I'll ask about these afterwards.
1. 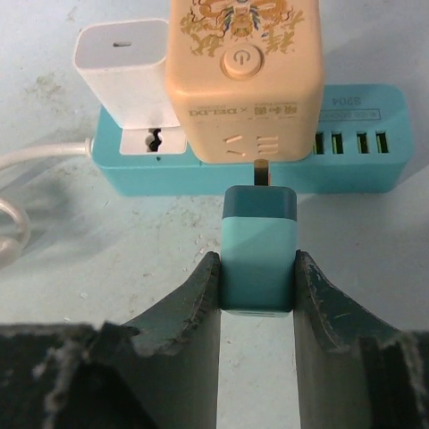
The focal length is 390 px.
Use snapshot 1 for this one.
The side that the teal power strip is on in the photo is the right.
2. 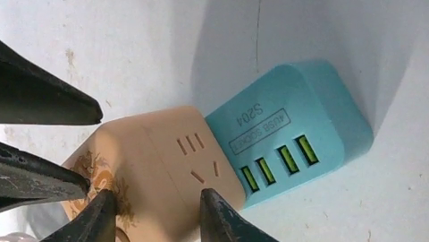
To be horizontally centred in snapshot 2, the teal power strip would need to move left.
